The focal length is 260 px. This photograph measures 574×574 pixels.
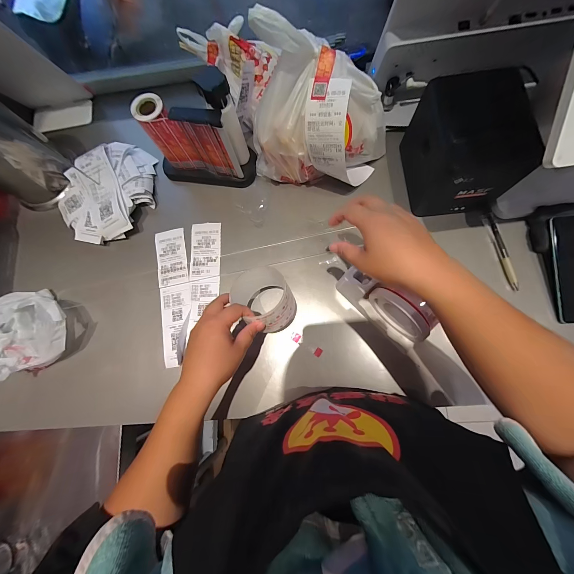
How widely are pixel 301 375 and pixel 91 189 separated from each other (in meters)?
0.518

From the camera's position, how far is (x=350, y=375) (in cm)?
40.8

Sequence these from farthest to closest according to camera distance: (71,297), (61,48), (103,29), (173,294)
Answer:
(103,29)
(61,48)
(71,297)
(173,294)

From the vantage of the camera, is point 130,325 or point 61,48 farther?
point 61,48

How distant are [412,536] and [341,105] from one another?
412 mm

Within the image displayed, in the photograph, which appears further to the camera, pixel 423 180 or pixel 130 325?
pixel 130 325

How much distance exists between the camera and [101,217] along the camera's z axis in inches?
18.38

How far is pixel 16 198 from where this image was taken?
51.7 cm

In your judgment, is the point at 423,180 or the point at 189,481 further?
the point at 423,180

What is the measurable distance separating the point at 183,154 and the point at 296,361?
0.407m

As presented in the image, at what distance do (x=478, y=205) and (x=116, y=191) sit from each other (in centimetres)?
63.3

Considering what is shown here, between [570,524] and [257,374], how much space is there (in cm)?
34.4

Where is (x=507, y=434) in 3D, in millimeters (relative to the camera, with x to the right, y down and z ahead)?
(180, 120, 209)

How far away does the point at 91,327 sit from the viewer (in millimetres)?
462

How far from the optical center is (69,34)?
151.5cm

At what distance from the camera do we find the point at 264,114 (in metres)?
0.362

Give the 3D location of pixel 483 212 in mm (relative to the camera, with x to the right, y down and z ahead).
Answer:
(332, -125, 433)

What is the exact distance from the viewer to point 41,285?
538 mm

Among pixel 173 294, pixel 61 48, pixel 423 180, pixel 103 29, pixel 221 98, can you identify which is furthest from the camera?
pixel 103 29

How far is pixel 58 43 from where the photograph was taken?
4.901 feet

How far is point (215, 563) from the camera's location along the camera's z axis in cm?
14.7

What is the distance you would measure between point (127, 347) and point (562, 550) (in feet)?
1.902

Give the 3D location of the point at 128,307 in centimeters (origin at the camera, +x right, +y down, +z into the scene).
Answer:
(-30.9, 4.1, 50.0)
